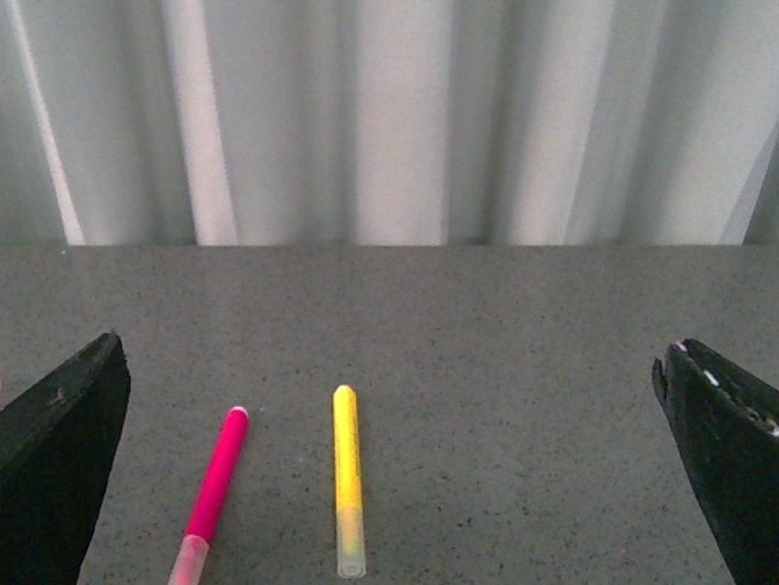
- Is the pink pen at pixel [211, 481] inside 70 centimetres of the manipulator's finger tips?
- Yes.
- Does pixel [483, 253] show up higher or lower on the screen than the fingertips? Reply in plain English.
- Pixel [483, 253] is higher in the picture.
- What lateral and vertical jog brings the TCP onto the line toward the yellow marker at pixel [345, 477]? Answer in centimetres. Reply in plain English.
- The offset is 0.0 centimetres left and 26.8 centimetres down.
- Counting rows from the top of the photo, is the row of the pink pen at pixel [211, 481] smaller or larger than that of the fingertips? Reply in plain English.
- The row number is larger for the pink pen at pixel [211, 481].
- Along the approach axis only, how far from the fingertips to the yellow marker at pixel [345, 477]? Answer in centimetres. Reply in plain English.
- 18.4 centimetres.
